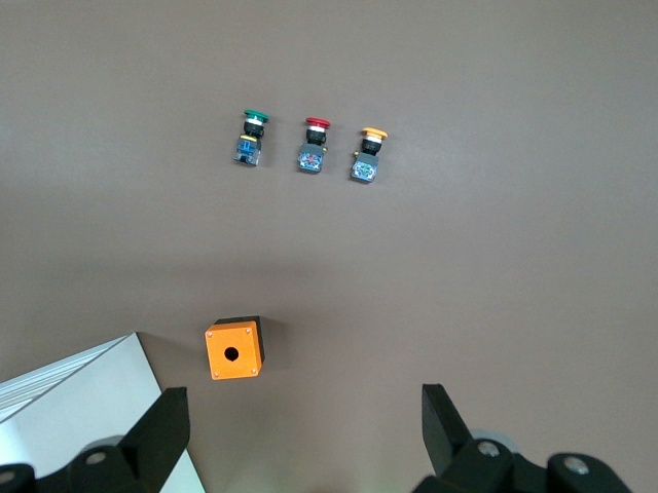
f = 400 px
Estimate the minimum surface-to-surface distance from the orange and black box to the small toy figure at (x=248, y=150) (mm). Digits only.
241
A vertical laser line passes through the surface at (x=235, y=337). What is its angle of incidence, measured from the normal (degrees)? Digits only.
1
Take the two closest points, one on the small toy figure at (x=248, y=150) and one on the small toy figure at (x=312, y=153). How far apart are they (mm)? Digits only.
58
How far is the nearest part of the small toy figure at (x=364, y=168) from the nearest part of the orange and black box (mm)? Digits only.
265
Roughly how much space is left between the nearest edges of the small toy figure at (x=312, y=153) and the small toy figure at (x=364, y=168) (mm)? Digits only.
44
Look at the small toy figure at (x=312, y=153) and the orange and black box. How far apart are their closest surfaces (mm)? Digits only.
244
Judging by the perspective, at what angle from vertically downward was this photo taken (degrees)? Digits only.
7
